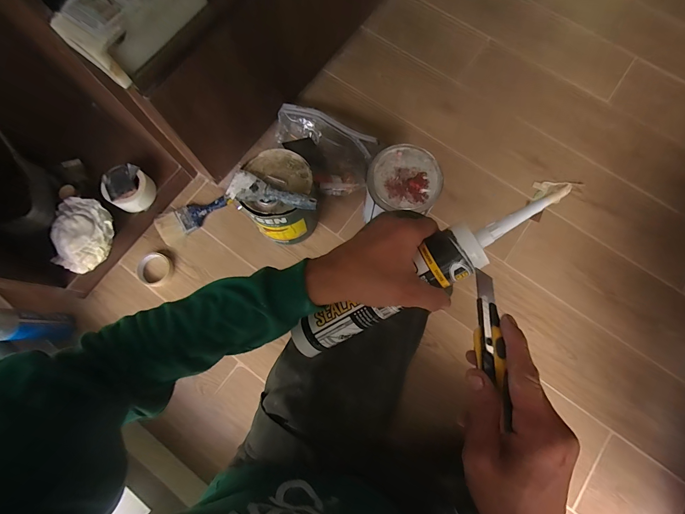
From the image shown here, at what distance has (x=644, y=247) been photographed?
838mm

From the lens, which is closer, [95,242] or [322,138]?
[95,242]

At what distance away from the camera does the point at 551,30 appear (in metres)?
1.054

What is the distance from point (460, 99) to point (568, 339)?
758mm

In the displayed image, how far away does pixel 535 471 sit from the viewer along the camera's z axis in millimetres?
211

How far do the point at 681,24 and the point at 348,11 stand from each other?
1234mm

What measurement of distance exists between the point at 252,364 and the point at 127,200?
506 mm

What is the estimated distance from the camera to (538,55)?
3.344 ft

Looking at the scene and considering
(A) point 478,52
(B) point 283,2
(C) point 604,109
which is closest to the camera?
(B) point 283,2

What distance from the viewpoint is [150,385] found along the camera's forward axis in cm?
30.0

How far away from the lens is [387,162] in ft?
2.331

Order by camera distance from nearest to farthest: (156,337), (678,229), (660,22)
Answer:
1. (156,337)
2. (678,229)
3. (660,22)

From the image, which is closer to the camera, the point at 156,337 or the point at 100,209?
the point at 156,337

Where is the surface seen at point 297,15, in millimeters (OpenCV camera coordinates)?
(-107, -579, 786)

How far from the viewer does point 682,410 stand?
0.779 meters

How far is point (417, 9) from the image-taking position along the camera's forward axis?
3.541ft

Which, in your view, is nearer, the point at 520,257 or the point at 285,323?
the point at 285,323

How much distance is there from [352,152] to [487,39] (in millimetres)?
616

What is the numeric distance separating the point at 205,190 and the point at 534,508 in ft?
3.133

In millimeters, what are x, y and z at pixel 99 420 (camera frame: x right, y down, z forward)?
(-197, 133, 264)

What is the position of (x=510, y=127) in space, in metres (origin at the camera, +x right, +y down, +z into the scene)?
(0.505, -0.388, 0.979)

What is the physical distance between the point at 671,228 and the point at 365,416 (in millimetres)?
977

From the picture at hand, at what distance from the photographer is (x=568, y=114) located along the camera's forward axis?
0.932 m
